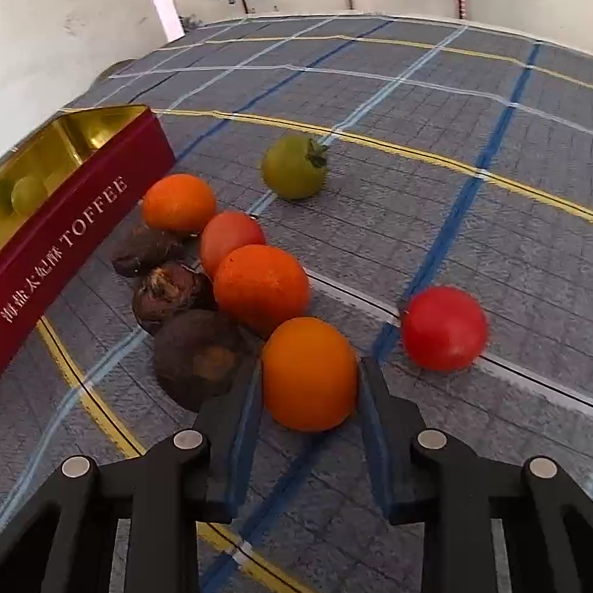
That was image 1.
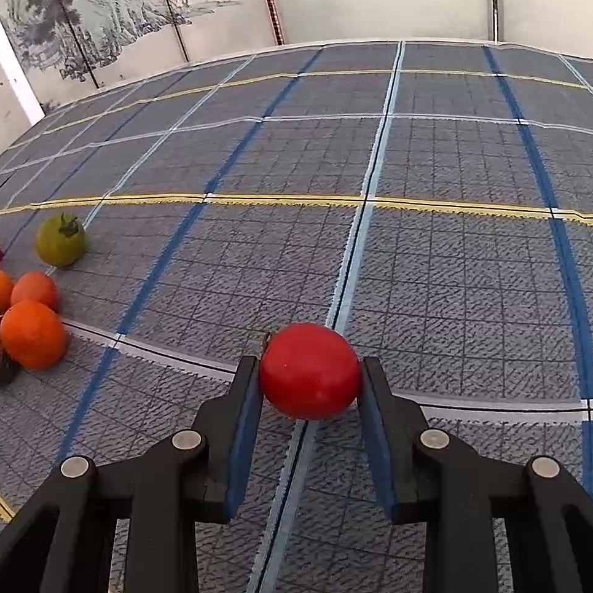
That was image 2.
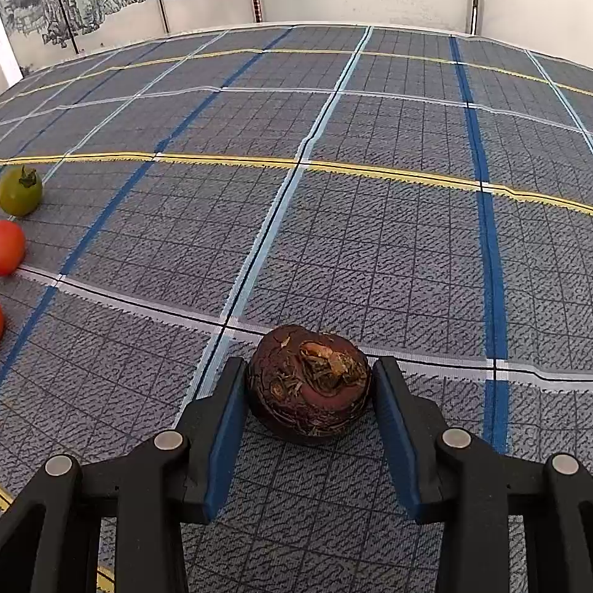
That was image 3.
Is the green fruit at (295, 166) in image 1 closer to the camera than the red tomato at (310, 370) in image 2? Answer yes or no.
no

